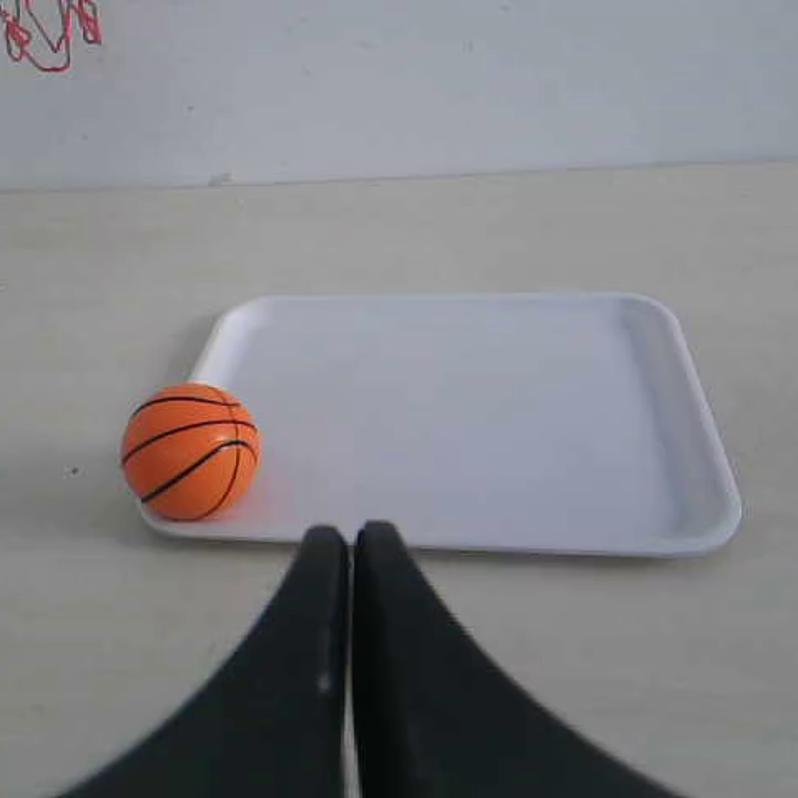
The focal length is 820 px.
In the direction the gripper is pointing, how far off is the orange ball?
8.0 inches
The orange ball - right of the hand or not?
no
